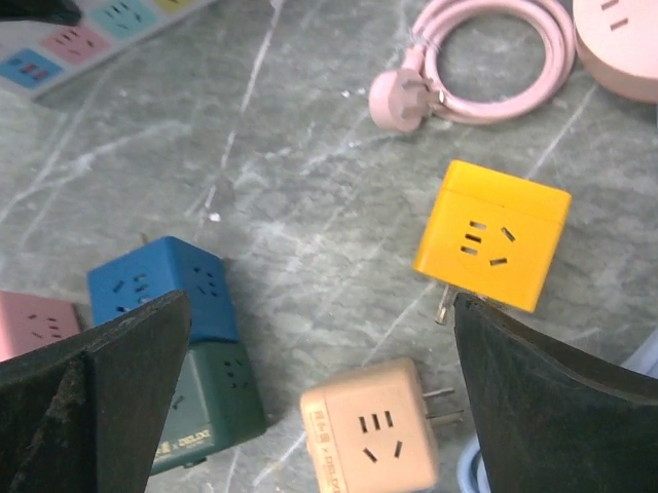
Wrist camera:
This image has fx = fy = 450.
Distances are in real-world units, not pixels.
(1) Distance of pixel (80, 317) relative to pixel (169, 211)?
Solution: roughly 10 centimeters
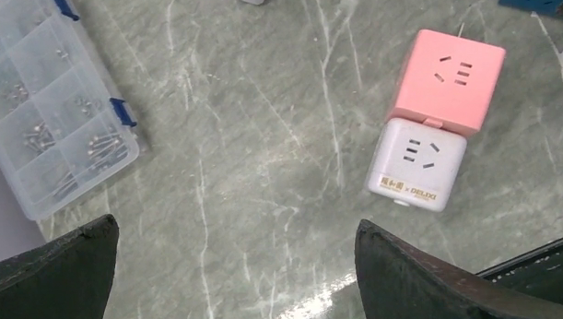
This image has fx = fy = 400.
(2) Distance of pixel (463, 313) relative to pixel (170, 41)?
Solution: roughly 37 centimeters
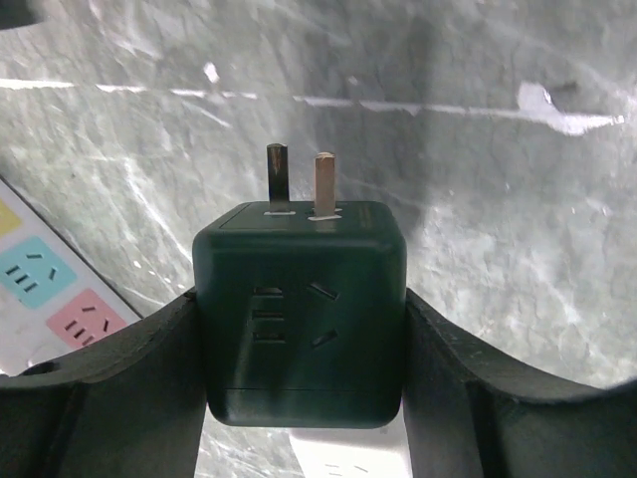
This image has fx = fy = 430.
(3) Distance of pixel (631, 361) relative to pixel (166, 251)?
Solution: roughly 24 centimeters
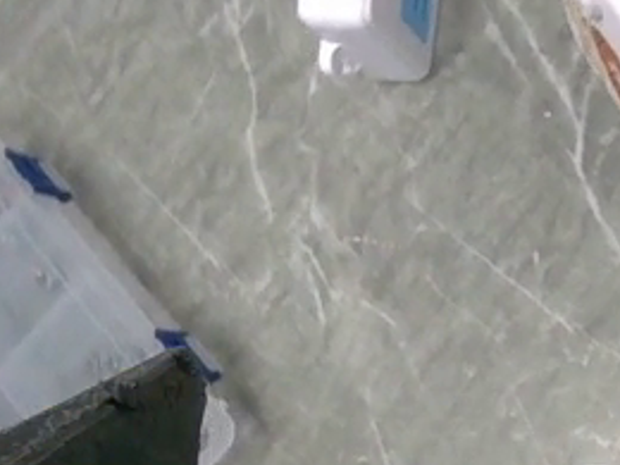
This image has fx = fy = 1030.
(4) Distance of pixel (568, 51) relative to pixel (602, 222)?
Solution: roughly 8 centimeters
